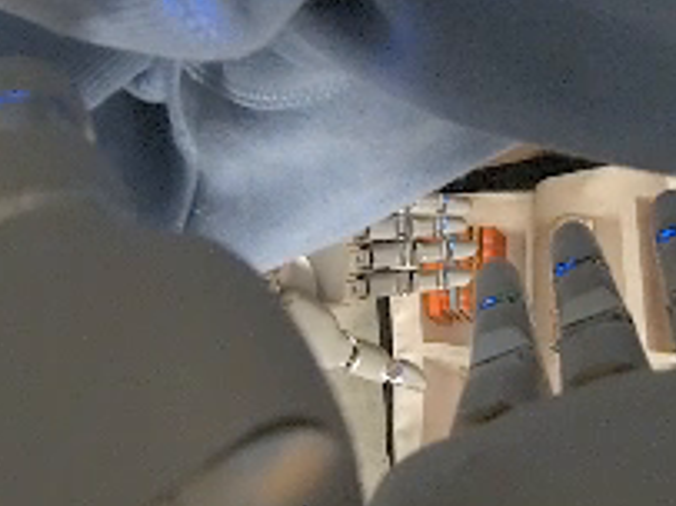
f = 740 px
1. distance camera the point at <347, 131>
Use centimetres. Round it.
About 19 cm
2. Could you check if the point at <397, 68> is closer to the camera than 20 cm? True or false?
True
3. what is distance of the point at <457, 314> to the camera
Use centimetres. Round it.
About 94 cm
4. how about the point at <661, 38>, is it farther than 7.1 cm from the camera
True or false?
True
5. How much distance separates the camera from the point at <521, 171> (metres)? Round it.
About 0.87 m
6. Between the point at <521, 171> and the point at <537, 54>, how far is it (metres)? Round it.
About 0.78 m
